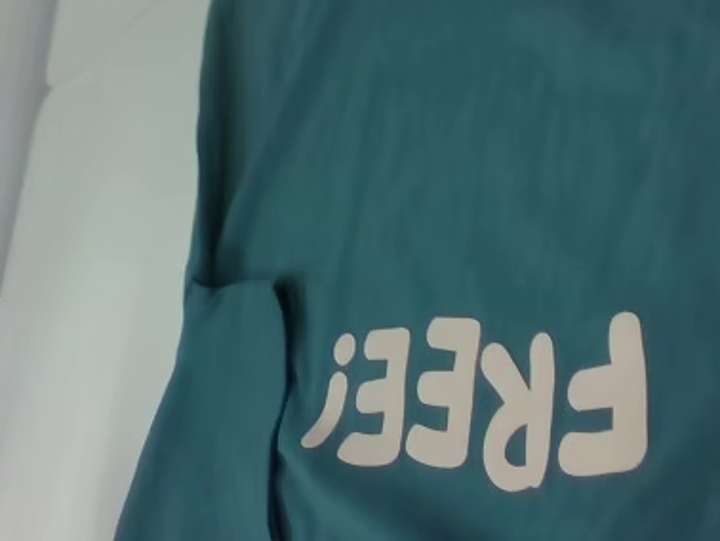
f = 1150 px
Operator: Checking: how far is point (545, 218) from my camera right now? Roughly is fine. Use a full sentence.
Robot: The range from the camera to point (545, 218) is 40 cm.
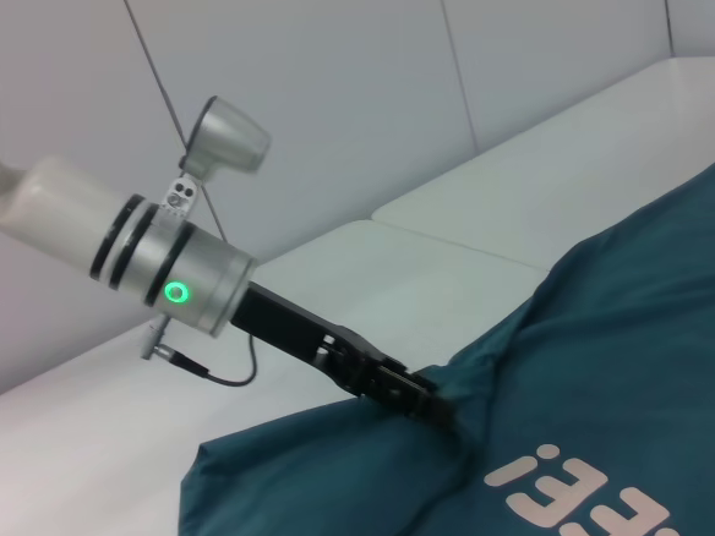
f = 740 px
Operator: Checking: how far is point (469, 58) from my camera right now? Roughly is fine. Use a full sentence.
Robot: The range from the camera to point (469, 58) is 102 cm.
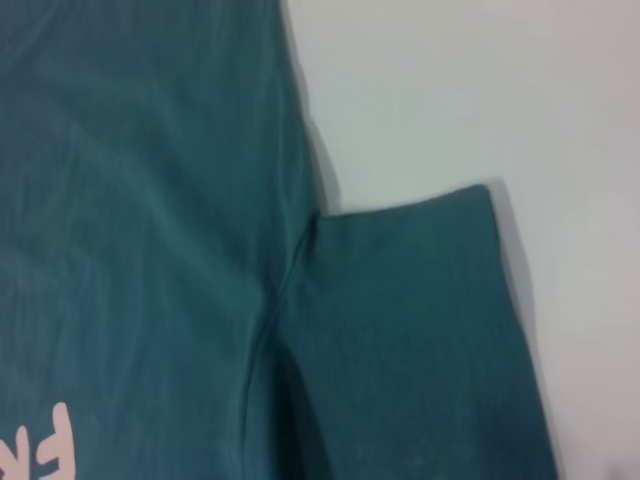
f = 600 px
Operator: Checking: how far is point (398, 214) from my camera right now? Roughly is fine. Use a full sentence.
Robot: The range from the camera to point (398, 214) is 25 cm.
